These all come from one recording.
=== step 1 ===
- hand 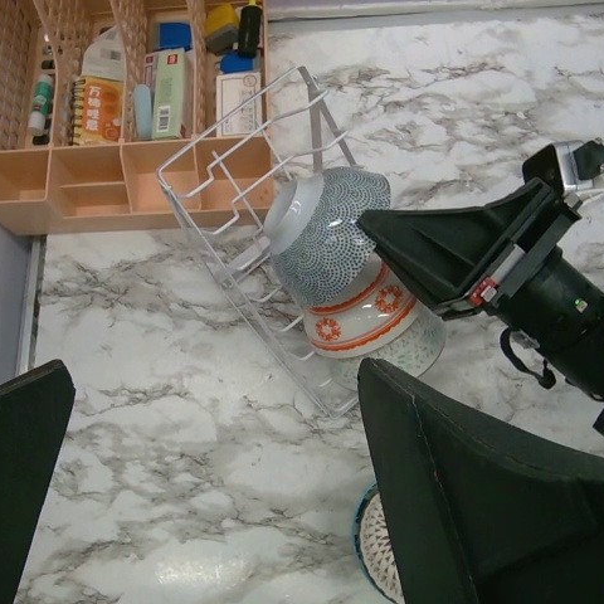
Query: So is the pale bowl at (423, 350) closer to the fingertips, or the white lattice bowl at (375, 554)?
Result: the pale bowl
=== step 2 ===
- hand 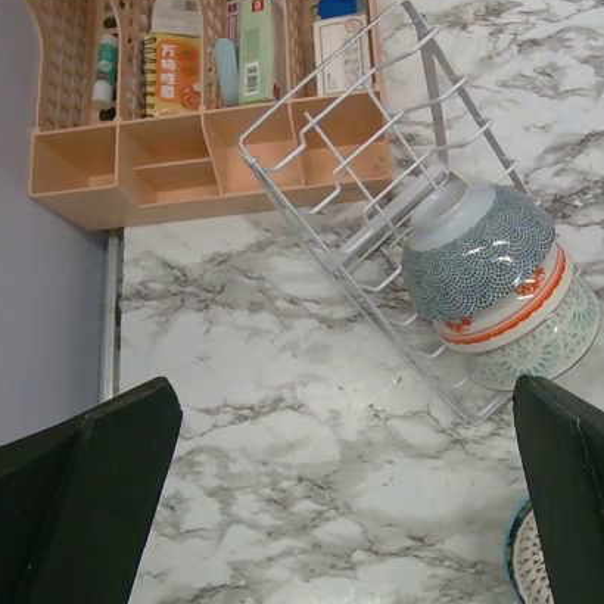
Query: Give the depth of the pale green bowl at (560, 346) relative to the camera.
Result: 40.2 centimetres
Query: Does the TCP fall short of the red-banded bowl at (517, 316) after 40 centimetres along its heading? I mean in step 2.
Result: no
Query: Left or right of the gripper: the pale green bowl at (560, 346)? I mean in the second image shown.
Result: right
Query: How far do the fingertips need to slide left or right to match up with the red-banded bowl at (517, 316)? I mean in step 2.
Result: right: 10.5 centimetres
